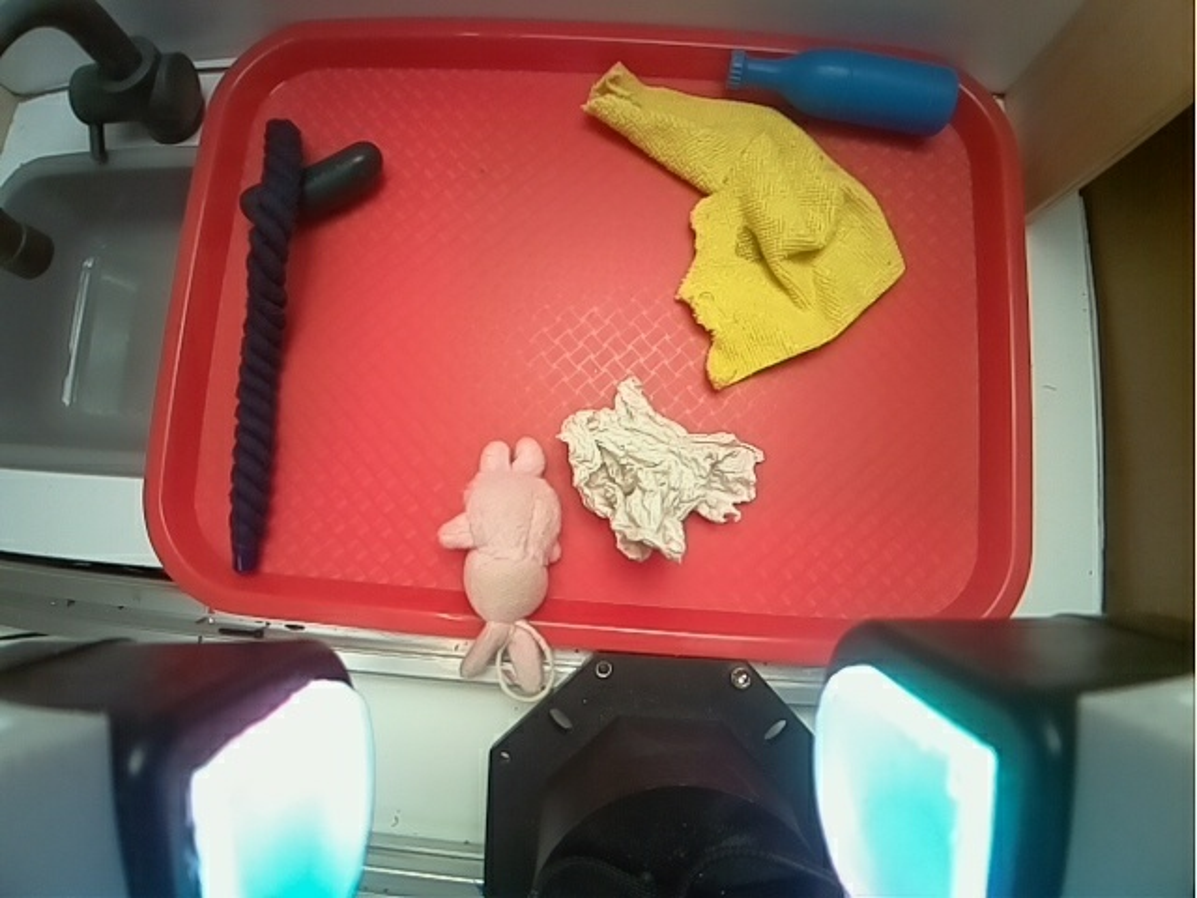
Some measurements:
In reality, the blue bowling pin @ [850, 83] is 0.035 metres wide.
